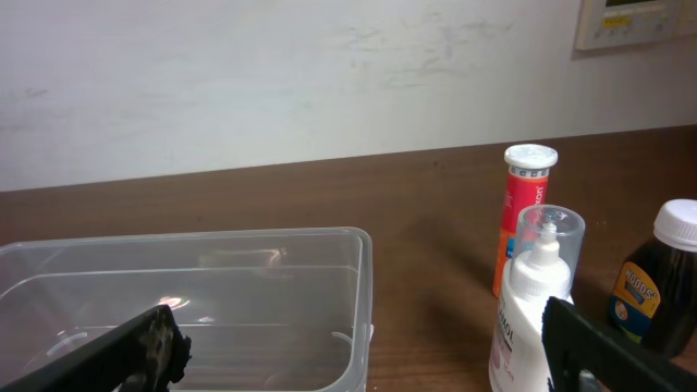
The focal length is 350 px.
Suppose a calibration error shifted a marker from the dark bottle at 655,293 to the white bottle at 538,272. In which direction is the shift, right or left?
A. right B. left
B
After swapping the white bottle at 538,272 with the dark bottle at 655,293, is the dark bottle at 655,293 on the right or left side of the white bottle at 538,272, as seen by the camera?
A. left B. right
A
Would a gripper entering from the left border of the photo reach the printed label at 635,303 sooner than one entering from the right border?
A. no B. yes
A
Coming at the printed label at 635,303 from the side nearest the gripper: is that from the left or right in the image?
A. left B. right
A
